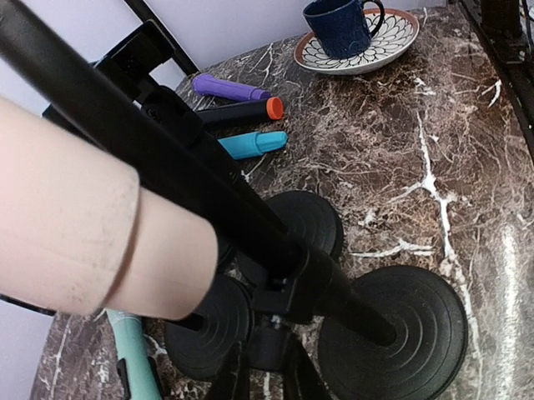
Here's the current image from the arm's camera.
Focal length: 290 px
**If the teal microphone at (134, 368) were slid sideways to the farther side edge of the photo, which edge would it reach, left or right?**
right

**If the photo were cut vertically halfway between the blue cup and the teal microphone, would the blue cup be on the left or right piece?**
right

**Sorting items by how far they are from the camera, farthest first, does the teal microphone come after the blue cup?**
yes

